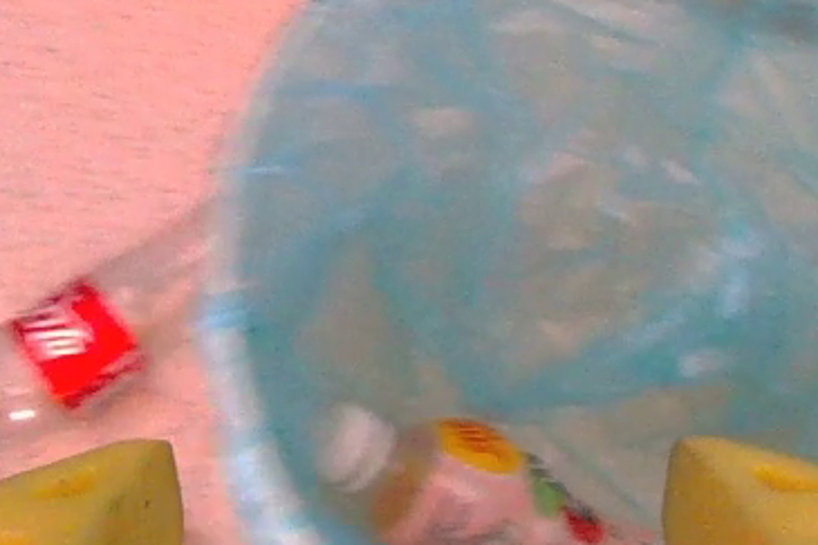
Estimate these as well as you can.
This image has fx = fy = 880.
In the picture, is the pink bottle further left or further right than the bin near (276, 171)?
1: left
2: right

2: right

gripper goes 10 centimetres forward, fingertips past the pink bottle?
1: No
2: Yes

1: No

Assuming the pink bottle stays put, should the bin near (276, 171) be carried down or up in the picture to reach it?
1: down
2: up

1: down

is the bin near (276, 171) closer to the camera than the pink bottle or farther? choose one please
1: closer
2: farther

1: closer

